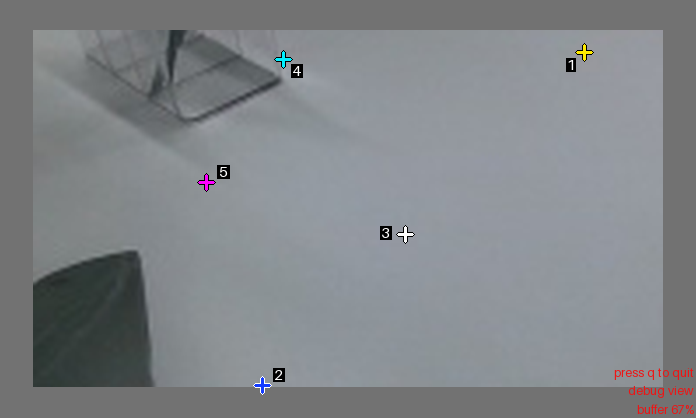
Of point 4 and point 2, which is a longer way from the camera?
point 4
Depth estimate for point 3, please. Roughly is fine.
29 centimetres
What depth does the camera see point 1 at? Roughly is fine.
38 centimetres
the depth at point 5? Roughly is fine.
34 centimetres
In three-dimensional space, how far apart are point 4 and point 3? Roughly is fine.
17 centimetres
